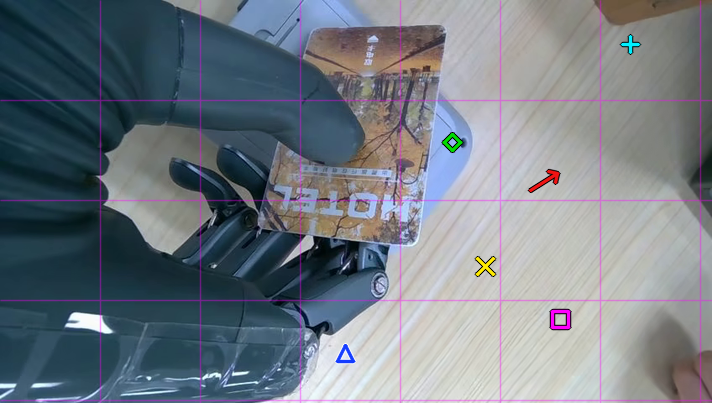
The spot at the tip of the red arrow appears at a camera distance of 23.3 centimetres.
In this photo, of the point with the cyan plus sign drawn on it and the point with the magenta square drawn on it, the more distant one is the point with the magenta square drawn on it.
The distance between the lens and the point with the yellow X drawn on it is 23.6 centimetres.
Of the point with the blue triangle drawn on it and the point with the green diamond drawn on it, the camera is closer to the point with the green diamond drawn on it.
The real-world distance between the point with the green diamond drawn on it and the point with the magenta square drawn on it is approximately 16.5 centimetres.
